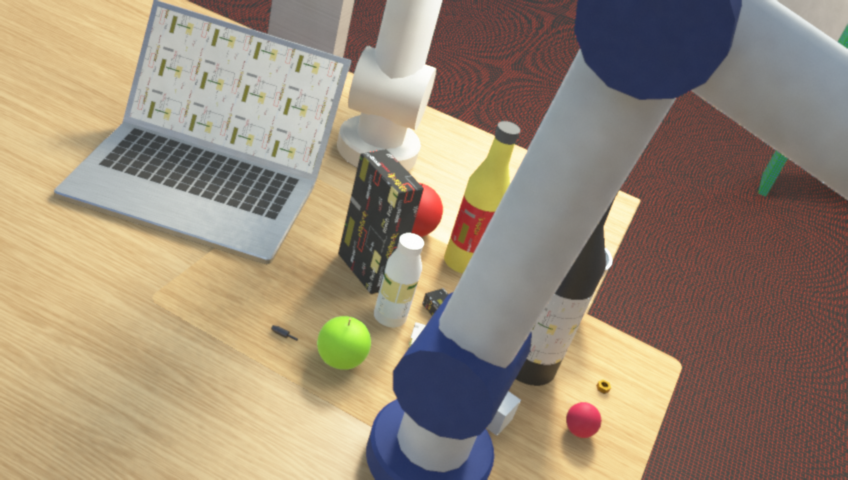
For this image, determine the depth of the laptop at column 215, row 135.
[a] 133.6 cm
[b] 64.4 cm
[c] 277.0 cm
[a]
In three-dimensional space, how far apart are point column 171, row 231 and the laptop at column 215, row 135?
[a] 67.6 cm
[b] 31.8 cm
[c] 21.8 cm
[d] 46.3 cm
[c]
I want to know how far the bottle at column 481, row 198 is from the camera.
[a] 118.6 cm
[b] 84.4 cm
[c] 60.1 cm
[d] 42.8 cm
[a]
Point column 761, row 291 or point column 579, row 422, farther from camera?
[a] point column 761, row 291
[b] point column 579, row 422
[a]
Check: point column 763, row 344 nearer than 100 cm to camera?
[a] No
[b] Yes
[a]
Could you check which is nearer to the camera, point column 369, row 63 or point column 275, row 431?
[a] point column 275, row 431
[b] point column 369, row 63
[a]
